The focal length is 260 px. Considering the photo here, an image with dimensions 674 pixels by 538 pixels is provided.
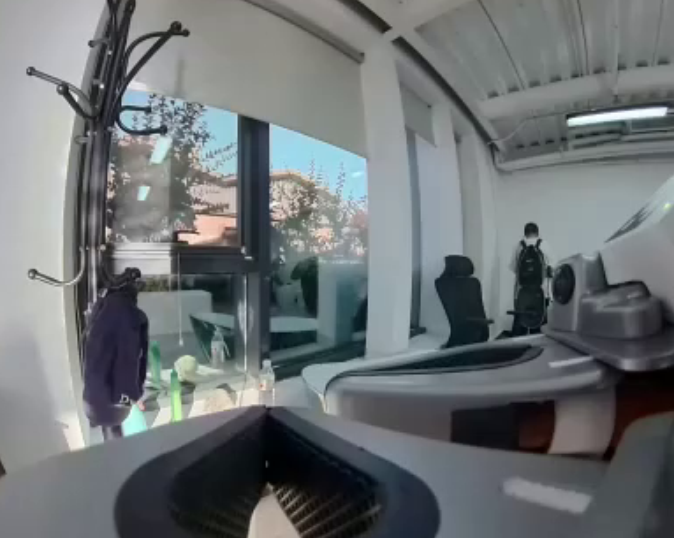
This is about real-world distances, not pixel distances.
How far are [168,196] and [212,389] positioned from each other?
2.837ft

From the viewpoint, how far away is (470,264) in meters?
2.183

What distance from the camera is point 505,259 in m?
3.613

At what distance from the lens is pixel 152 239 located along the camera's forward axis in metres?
0.848

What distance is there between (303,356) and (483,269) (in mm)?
2310

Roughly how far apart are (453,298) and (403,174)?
0.978 metres

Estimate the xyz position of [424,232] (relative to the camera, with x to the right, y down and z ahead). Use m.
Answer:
(0.753, -0.305, 2.320)

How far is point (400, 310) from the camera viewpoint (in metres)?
1.648

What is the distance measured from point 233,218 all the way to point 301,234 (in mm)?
405

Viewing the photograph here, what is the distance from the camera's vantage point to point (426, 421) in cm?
8.3

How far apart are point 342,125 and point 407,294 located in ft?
3.563

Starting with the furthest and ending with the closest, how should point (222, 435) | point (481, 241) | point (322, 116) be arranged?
point (481, 241) > point (322, 116) > point (222, 435)

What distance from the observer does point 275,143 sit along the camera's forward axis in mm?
1251

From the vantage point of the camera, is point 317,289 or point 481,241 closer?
point 317,289

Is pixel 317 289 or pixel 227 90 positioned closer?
pixel 227 90

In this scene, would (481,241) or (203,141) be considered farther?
(481,241)

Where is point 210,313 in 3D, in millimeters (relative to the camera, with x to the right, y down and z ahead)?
(-563, 204, 1088)

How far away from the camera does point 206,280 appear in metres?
1.057

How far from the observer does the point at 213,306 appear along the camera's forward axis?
109.9 centimetres

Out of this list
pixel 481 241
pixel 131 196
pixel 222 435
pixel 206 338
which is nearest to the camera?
pixel 222 435

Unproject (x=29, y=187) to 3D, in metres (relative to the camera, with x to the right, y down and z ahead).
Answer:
(-0.737, -0.227, 0.363)

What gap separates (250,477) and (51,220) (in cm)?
77.5

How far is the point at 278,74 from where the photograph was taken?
3.841 feet
